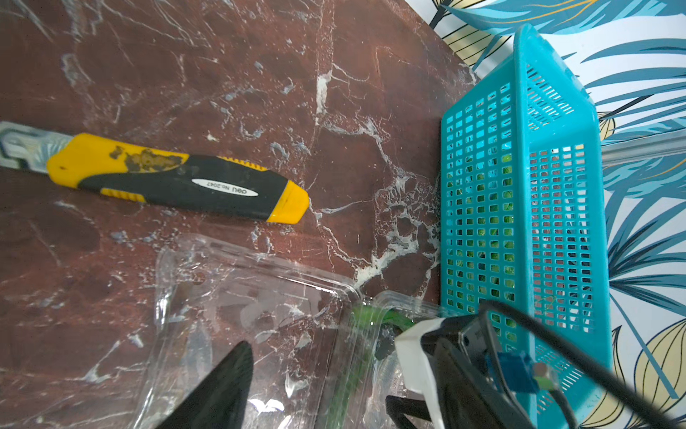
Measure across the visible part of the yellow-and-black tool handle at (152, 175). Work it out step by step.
True size ≈ 2.9 cm
Endpoints: (148, 202), (157, 149)
Apparent size = √((157 - 148)² + (202 - 149)²) = 54 px
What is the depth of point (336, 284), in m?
0.22
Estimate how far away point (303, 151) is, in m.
0.21
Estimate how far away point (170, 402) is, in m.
0.15
